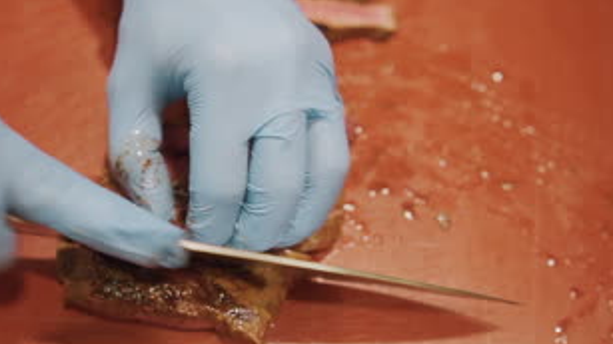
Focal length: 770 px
**distance from camera to the knife in mm? Leave out the unit.**
320

